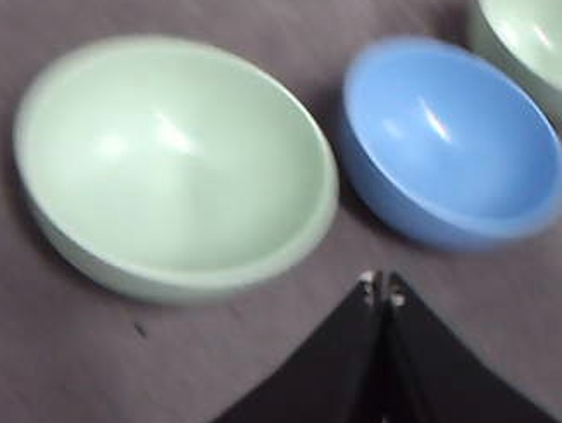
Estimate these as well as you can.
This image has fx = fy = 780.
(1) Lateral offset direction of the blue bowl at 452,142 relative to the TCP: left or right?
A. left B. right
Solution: B.
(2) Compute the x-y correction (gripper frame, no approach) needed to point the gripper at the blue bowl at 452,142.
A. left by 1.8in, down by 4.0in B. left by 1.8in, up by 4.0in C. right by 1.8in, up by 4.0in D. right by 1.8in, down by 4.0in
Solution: D.
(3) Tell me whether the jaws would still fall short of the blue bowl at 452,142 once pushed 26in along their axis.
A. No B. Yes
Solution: A.
